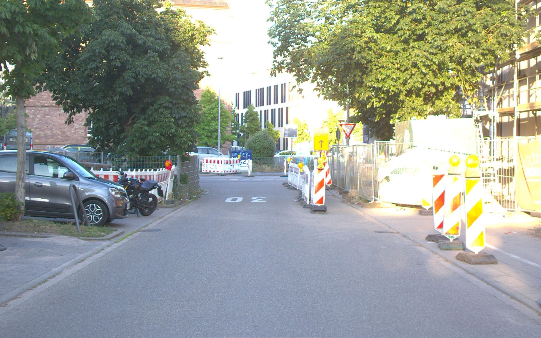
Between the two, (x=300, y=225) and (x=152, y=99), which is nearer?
(x=300, y=225)

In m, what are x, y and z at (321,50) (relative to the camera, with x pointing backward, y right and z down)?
(-32.44, 1.76, -3.85)

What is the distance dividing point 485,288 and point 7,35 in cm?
1013

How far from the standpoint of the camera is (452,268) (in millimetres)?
14074

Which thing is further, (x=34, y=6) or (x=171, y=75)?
(x=171, y=75)

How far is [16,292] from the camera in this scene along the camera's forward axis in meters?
11.0

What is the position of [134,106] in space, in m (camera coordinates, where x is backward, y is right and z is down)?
(-33.43, -4.66, -2.05)

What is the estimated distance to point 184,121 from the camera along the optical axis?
108 feet

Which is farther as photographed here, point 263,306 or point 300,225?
point 300,225

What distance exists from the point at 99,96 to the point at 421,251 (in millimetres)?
18442

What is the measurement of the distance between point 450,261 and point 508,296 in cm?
371

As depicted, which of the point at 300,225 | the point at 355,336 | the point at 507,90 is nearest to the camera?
the point at 355,336

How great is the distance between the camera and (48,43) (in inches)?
703

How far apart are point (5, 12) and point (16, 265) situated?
213 inches

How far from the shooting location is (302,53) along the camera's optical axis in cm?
3343

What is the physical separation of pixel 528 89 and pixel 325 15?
33.3 ft

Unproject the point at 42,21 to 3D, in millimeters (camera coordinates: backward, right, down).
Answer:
(-18714, -4376, -2768)

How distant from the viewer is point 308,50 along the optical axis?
3302cm

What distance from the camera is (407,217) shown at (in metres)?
25.6

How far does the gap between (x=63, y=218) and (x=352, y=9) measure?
15.0 meters

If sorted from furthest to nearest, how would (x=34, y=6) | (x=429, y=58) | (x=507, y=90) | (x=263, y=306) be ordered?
1. (x=507, y=90)
2. (x=429, y=58)
3. (x=34, y=6)
4. (x=263, y=306)

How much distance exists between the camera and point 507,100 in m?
41.6

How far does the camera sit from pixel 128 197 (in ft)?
68.5
